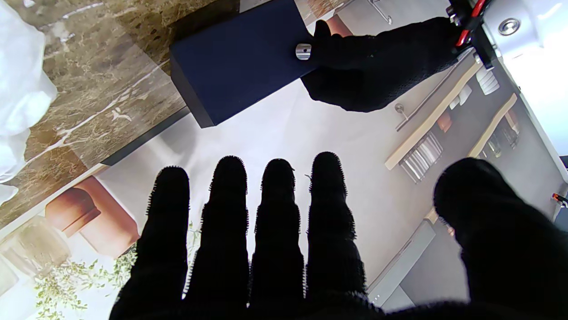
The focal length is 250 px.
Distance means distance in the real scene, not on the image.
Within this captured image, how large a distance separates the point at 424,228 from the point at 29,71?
88.5 centimetres

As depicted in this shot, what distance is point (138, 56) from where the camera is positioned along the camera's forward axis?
21.9cm

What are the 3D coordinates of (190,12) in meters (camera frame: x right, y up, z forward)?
(-0.084, 0.132, 0.217)

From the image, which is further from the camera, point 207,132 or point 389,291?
point 389,291

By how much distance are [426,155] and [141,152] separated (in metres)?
0.784

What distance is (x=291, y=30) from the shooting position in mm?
233

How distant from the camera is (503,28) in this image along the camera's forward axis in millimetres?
182

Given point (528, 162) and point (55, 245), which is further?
point (528, 162)

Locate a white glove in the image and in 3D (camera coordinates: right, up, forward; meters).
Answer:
(16, 88), at (-0.129, 0.035, 0.112)

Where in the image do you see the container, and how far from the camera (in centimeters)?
(238, 61), 21.7 centimeters

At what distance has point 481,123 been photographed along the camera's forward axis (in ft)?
2.902

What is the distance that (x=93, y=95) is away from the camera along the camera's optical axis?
22.3cm

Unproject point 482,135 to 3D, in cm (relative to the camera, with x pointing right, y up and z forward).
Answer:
(69.0, 8.5, 88.0)

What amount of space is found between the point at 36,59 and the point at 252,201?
506 mm

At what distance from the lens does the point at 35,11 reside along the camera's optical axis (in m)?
0.120

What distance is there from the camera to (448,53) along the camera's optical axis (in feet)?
0.679

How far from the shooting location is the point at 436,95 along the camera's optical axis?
808 mm

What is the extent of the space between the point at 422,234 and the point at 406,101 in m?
0.403

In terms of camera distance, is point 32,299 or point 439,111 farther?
point 439,111
